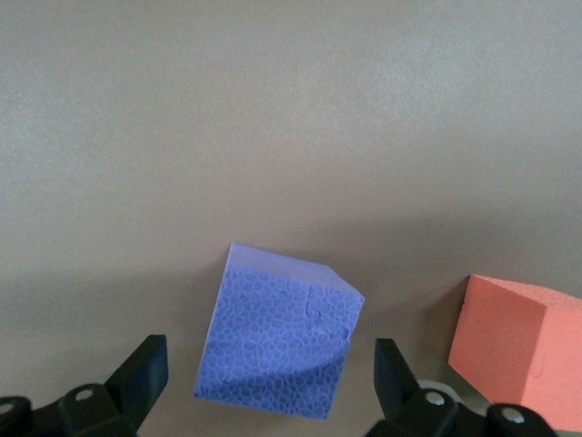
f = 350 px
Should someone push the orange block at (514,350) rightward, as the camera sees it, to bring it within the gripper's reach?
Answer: no
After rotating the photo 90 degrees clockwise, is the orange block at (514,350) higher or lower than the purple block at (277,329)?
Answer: lower
